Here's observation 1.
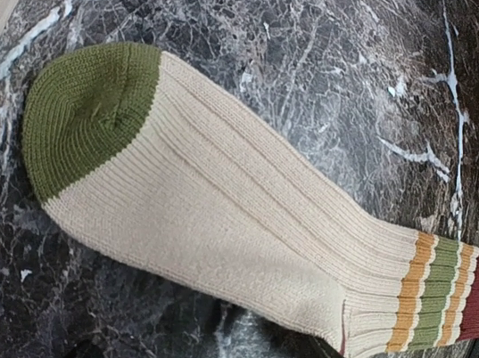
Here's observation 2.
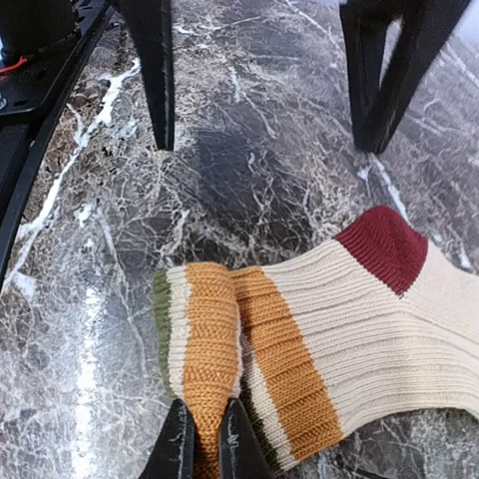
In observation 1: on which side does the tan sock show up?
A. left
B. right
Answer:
A.
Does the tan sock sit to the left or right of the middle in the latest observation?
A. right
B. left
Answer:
A.
